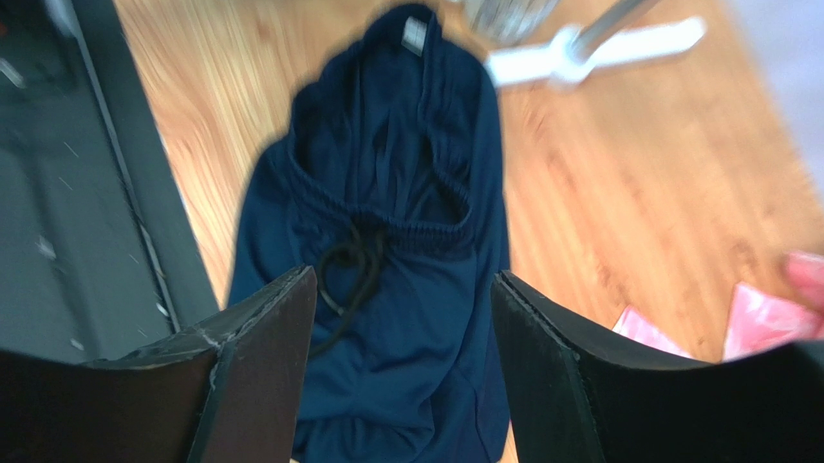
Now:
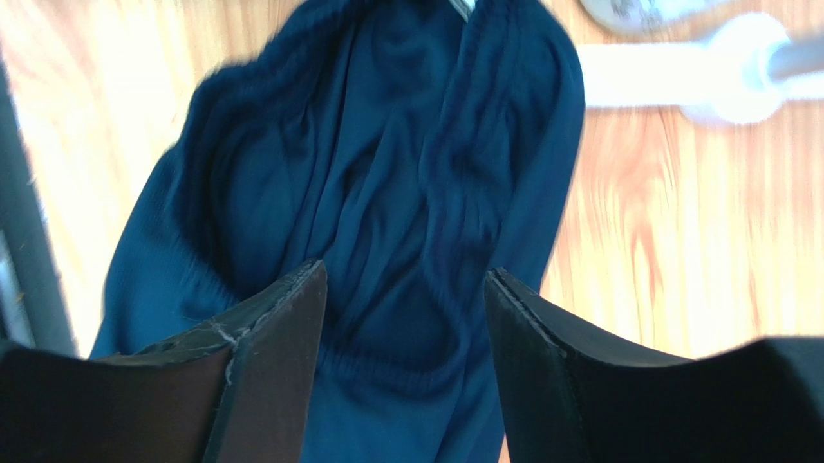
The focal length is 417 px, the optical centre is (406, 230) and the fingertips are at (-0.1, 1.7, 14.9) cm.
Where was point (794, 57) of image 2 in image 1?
[585, 39]
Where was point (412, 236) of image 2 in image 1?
[420, 172]
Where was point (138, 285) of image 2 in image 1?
[259, 228]
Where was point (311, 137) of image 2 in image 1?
[348, 127]
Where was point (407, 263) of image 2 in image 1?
[421, 189]
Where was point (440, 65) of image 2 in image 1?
[414, 75]
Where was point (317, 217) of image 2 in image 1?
[361, 171]
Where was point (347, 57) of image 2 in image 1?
[360, 80]
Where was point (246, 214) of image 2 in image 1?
[320, 174]
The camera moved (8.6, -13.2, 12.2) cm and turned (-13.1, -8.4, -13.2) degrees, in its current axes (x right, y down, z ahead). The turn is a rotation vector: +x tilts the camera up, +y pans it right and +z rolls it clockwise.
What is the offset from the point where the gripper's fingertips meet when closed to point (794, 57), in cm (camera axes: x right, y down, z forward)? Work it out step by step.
Match in image 1: (585, 39)
Lens distortion: small
Without the rotation = (585, 39) rotated by (13.1, 8.4, 13.2) degrees = (759, -49)
Disparity in y = -49 − 57 = -106 px
Pixels from centre = -49 − 230 = -279 px
Depth = (focal length × move down − pixels from centre × move ahead) ÷ disparity = (417 × (-13.2) − (-279) × 12.2) ÷ (-106) = (-5504.4 − (-3403.8)) ÷ (-106) = -2100.6 ÷ (-106) = 19.8 cm
Right of the camera ≈ 18.6 cm
Down from the camera ≈ -8.3 cm
From the fingertips = (right, down, depth) − fingertips = (18.6, -8.3, 19.8) − (-0.1, 1.7, 14.9) = (18.7, -10.0, 4.9) cm
Would closing now pinch that exact spot? no
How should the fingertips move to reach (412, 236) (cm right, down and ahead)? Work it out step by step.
Match in image 1: (420, 172)
Lens distortion: small
Without the rotation = (420, 172) rotated by (13.1, 8.4, 13.2) degrees = (510, 81)
Disparity in y = 81 − 236 = -155 px
Pixels from centre = 81 − 230 = -149 px
Depth = (focal length × move down − pixels from centre × move ahead) ÷ disparity = (417 × (-13.2) − (-149) × 12.2) ÷ (-155) = (-5504.4 − (-1817.8)) ÷ (-155) = -3686.6 ÷ (-155) = 23.8 cm
Right of the camera = (x − centre x) × depth ÷ focal length = (412 − 406) × 23.8 ÷ 417 = 0.3 cm
Down from the camera = (y − centre y) × depth ÷ focal length = (236 − 230) × 23.8 ÷ 417 = 0.3 cm
From the fingertips = (right, down, depth) − fingertips = (0.3, 0.3, 23.8) − (-0.1, 1.7, 14.9) = (0.4, -1.4, 8.9) cm
Would closing now pinch that exact spot? no
